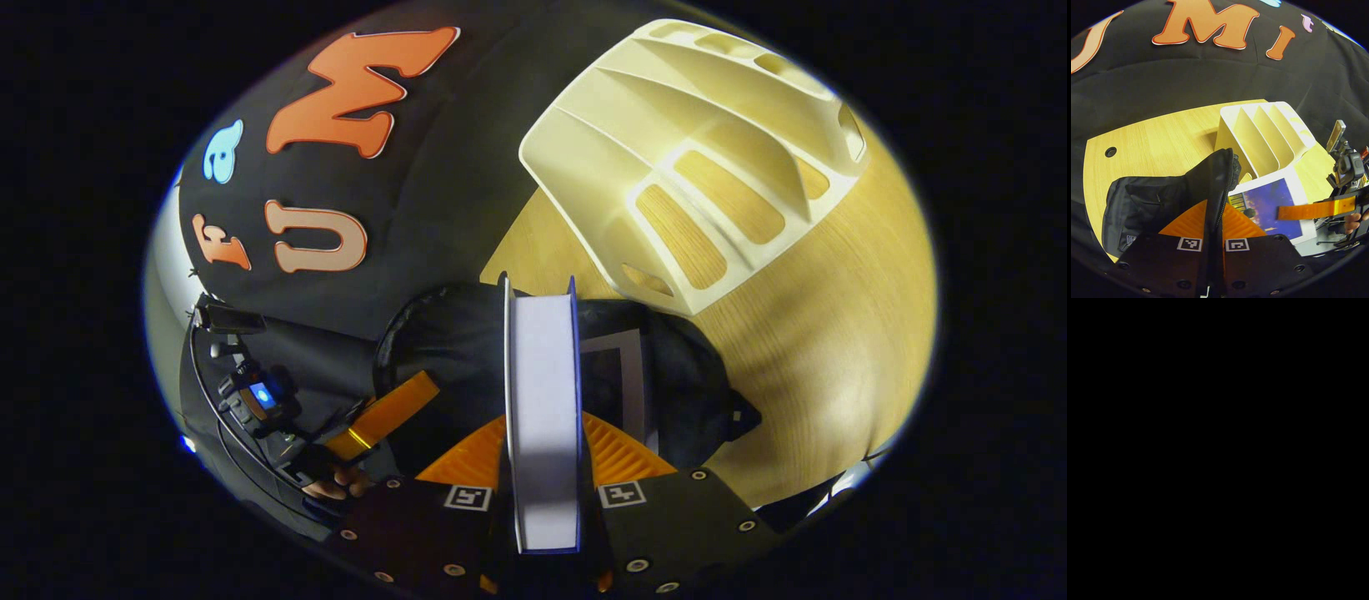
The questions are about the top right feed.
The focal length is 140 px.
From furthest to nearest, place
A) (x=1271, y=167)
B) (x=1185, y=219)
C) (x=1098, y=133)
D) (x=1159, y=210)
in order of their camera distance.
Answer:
(x=1098, y=133), (x=1271, y=167), (x=1159, y=210), (x=1185, y=219)

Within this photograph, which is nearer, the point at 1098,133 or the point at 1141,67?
the point at 1141,67

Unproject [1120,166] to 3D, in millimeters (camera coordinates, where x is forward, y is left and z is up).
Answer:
(366, 346, -69)

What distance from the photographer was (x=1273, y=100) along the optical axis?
0.818m

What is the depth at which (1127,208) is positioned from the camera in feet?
0.774

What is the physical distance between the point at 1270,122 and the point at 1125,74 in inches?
20.96

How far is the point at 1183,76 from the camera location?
42.4 cm

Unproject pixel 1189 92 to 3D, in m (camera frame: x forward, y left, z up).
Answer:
(0.515, 0.128, 0.279)

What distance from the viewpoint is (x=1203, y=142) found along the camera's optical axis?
19.54 inches

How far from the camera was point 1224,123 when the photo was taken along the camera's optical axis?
0.355m

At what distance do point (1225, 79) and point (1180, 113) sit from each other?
10.93 inches

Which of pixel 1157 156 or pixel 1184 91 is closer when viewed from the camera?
pixel 1157 156

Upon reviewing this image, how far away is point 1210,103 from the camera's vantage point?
637 millimetres

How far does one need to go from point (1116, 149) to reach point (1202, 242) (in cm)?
52.6

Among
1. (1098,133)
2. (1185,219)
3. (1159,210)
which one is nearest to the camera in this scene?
(1185,219)

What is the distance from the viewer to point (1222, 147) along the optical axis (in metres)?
0.412

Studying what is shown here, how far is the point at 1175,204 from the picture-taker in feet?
0.931

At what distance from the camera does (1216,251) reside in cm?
5.9

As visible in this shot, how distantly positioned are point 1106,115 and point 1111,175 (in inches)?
11.18

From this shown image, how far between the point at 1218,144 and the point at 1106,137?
50.6 centimetres

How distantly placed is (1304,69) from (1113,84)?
110.1 cm

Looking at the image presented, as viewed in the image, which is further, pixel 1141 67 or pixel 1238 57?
pixel 1238 57

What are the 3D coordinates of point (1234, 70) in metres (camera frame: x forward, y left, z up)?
(0.498, -0.073, 0.404)
